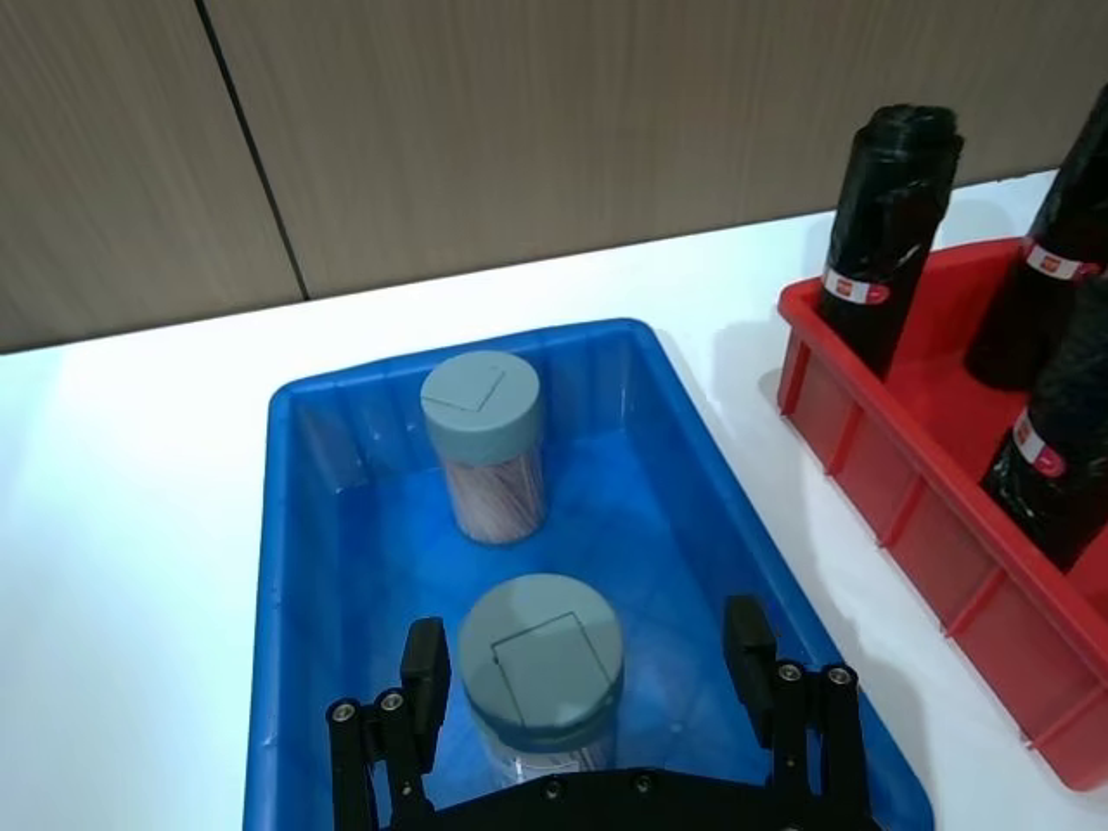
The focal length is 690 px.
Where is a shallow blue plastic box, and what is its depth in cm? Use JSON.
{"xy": [651, 523], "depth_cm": 32.0}
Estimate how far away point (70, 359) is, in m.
0.43
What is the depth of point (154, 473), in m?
0.36
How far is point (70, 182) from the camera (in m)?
0.39
